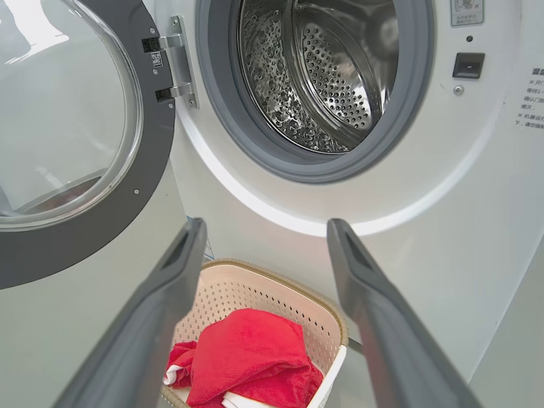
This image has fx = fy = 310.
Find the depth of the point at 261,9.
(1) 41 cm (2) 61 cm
(2) 61 cm
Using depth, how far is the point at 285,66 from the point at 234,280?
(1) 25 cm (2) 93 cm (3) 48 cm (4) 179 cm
(3) 48 cm
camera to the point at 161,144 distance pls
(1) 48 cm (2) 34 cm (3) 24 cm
(1) 48 cm
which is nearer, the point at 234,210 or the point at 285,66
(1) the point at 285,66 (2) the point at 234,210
(2) the point at 234,210
